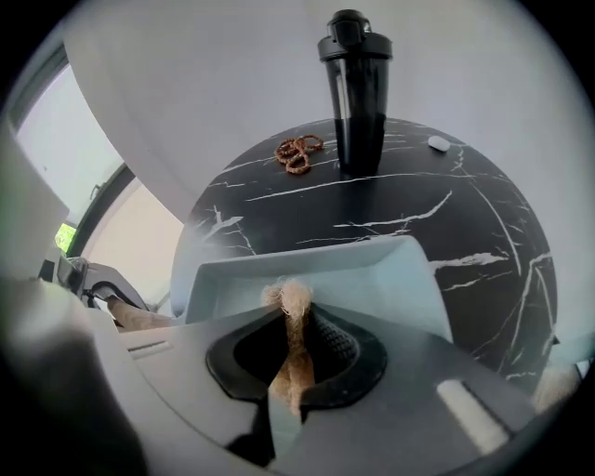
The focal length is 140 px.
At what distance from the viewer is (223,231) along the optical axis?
0.653ft

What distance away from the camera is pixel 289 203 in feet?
0.655

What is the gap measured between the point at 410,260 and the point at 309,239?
0.330ft

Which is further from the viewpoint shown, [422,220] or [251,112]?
[251,112]

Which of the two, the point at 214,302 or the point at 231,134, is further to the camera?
the point at 231,134

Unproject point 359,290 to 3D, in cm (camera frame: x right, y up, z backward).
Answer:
(5.3, -4.8, -11.2)

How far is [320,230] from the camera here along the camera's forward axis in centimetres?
16.1

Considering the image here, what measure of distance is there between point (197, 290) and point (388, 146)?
408 millimetres

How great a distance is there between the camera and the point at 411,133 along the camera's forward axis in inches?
10.94

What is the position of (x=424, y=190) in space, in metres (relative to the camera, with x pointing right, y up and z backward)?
(0.185, 0.067, -0.161)

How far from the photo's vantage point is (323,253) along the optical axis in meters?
0.107

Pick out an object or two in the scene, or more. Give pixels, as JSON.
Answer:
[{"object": "brown bead string", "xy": [298, 153]}, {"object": "upright black shaker bottle", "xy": [358, 92]}]

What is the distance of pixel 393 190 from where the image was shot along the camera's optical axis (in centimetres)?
17.2

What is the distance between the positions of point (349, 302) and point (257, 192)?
214mm

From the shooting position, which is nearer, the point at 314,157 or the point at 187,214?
the point at 314,157

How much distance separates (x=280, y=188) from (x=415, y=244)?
20.2cm

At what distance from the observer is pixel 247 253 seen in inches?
6.49

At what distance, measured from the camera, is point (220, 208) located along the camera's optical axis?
236mm
